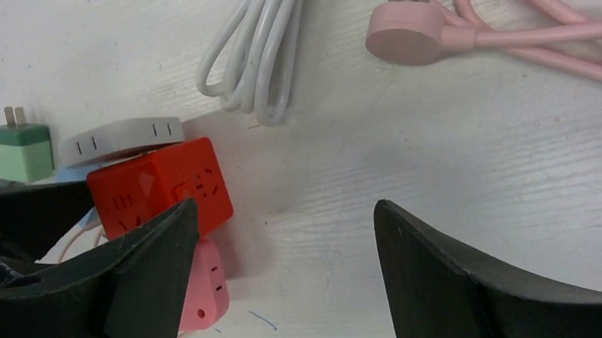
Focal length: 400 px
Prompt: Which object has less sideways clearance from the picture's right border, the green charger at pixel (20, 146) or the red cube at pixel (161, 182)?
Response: The red cube.

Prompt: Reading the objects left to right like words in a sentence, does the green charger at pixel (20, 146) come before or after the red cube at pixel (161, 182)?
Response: Before.

